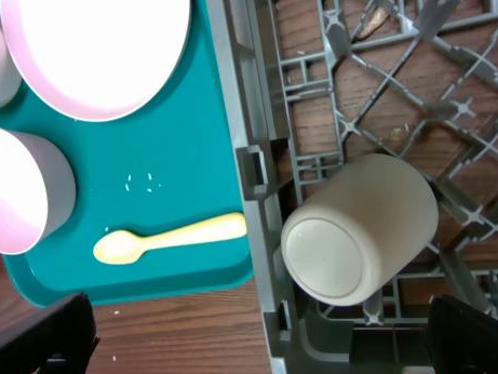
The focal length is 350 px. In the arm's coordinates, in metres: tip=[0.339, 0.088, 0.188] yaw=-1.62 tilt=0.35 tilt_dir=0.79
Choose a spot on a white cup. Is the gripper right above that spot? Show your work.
White cup: at (362, 226)
Spot straight below the gripper: (305, 220)
Gap right in the image ≈ 0.027 m
Gap up in the image ≈ 0.001 m
Image right, in the arm's axes = (cos(yaw), sin(yaw)) = (cos(-1.62), sin(-1.62)) = (-0.049, -0.999)
Image up, in the arm's axes = (-sin(yaw), cos(yaw)) = (0.999, -0.049)
Move = gap right × image right + gap up × image up = 0.027 × (-0.049, -0.999) + 0.001 × (0.999, -0.049) = (0.000, -0.027) m
Goal = tip + move = (0.339, 0.088) + (0.000, -0.027) = (0.339, 0.061) m
Length of the move = √(0.000² + (-0.027)²) = 0.027 m
Lined up (within 0.02 m)? 0.027 ≥ 0.02, so no
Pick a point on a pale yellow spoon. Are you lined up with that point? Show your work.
Pale yellow spoon: at (122, 245)
Spot straight below the gripper: (305, 220)
Gap right in the image ≈ -0.186 m
Gap up in the image ≈ -0.070 m
Image right, in the arm's axes = (cos(yaw), sin(yaw)) = (cos(-1.62), sin(-1.62)) = (-0.049, -0.999)
Image up, in the arm's axes = (-sin(yaw), cos(yaw)) = (0.999, -0.049)
Move = gap right × image right + gap up × image up = -0.186 × (-0.049, -0.999) + (-0.070) × (0.999, -0.049) = (-0.061, 0.189) m
Goal = tip + move = (0.339, 0.088) + (-0.061, 0.189) = (0.278, 0.277) m
Length of the move = √((-0.061)² + 0.189²) = 0.199 m
Lined up (within 0.02 m)? 0.199 ≥ 0.02, so no
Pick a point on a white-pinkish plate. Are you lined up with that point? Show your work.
White-pinkish plate: at (95, 40)
Spot straight below the gripper: (305, 220)
Gap right in the image ≈ -0.206 m
Gap up in the image ≈ 0.116 m
Image right, in the arm's axes = (cos(yaw), sin(yaw)) = (cos(-1.62), sin(-1.62)) = (-0.049, -0.999)
Image up, in the arm's axes = (-sin(yaw), cos(yaw)) = (0.999, -0.049)
Move = gap right × image right + gap up × image up = -0.206 × (-0.049, -0.999) + 0.116 × (0.999, -0.049) = (0.126, 0.200) m
Goal = tip + move = (0.339, 0.088) + (0.126, 0.200) = (0.465, 0.288) m
Length of the move = √(0.126² + 0.200²) = 0.236 m
Lined up (within 0.02 m)? 0.236 ≥ 0.02, so no
